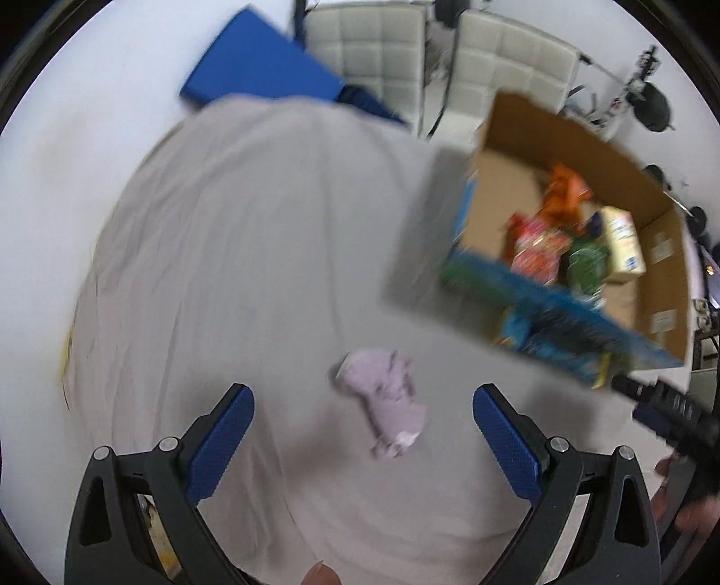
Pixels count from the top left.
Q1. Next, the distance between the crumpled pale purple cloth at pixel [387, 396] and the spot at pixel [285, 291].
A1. 163 mm

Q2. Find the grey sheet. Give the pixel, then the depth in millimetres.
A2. [252, 252], 327 mm

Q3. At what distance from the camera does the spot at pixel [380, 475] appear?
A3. 251 mm

